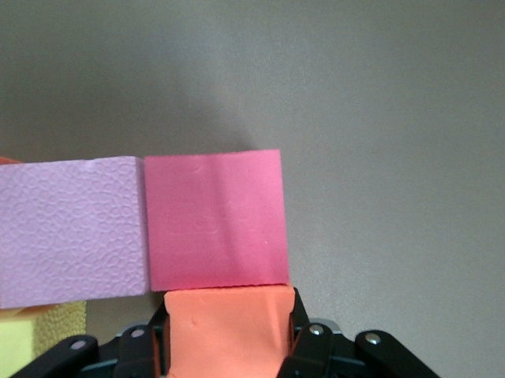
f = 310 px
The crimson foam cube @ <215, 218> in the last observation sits 0.128 metres from the camera.
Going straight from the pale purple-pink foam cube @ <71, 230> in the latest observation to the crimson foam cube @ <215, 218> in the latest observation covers 0.056 metres.
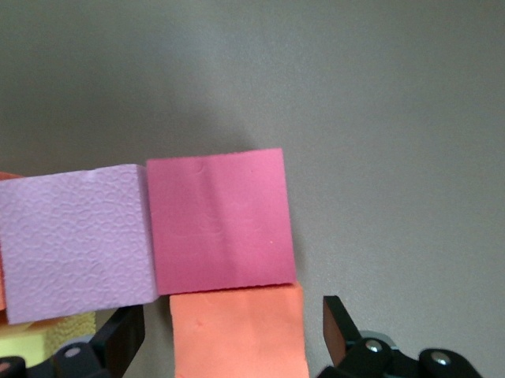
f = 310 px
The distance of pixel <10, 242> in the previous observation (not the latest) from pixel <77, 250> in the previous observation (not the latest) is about 0.026 metres.
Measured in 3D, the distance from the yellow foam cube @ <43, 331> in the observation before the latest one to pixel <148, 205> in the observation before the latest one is 0.078 metres.
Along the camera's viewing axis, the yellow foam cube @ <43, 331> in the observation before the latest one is 0.136 metres out.
